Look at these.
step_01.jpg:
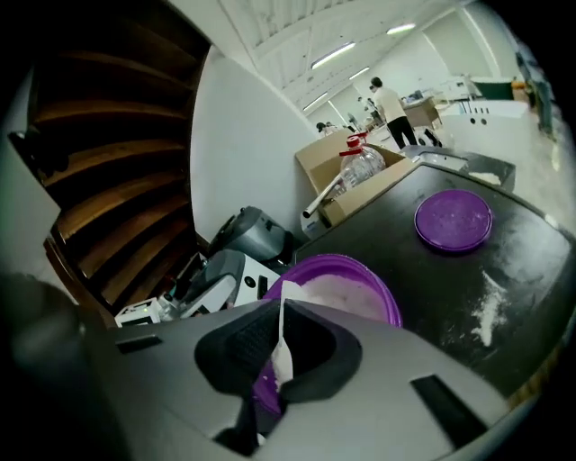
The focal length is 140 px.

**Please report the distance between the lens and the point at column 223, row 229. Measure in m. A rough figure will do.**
approx. 1.01 metres

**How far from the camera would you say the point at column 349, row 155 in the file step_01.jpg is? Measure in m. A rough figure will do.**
approx. 0.57 metres

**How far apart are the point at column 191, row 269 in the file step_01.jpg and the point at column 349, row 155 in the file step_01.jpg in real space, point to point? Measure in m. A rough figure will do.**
approx. 0.83 metres

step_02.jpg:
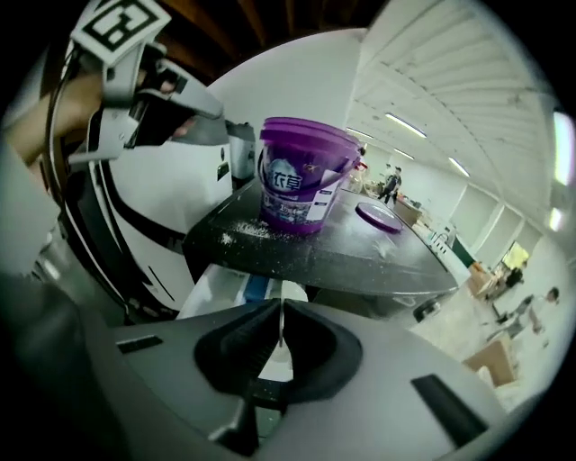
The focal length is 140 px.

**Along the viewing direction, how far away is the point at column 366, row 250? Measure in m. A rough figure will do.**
approx. 0.23 metres

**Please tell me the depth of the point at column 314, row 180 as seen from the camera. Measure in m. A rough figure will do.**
approx. 0.17 metres

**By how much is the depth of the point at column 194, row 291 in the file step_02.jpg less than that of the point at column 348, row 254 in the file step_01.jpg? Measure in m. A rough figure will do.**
0.17 metres

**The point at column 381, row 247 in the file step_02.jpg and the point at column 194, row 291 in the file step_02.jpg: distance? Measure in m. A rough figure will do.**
approx. 0.34 metres

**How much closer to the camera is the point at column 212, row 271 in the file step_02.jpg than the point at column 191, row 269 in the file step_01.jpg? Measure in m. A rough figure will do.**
0.21 metres

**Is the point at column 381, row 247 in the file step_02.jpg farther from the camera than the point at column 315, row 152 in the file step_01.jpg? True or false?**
false

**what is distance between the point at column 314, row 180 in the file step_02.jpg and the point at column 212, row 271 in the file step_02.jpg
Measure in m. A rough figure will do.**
approx. 0.20 metres

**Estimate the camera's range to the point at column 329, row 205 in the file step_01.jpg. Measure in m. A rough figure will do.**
approx. 0.63 metres

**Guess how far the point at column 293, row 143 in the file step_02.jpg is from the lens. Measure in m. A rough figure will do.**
approx. 0.15 metres

